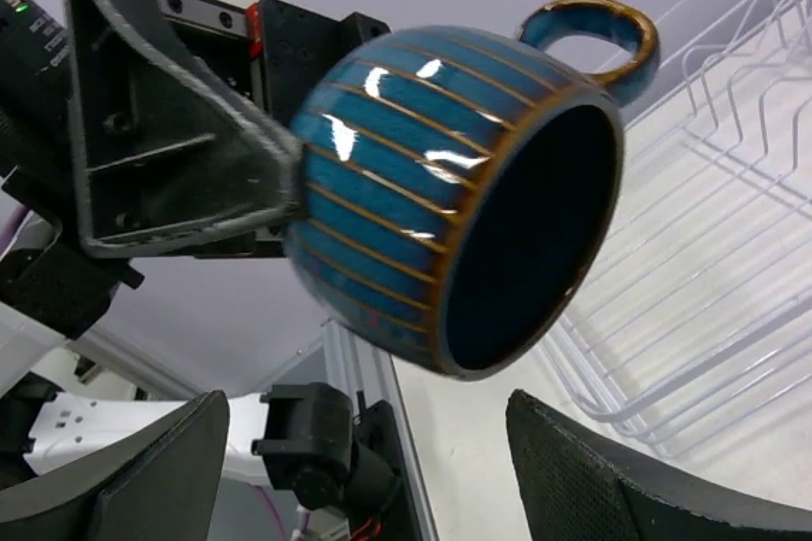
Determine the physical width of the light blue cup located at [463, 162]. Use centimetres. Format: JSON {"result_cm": 8.4}
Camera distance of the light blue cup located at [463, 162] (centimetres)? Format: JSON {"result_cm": 10.4}
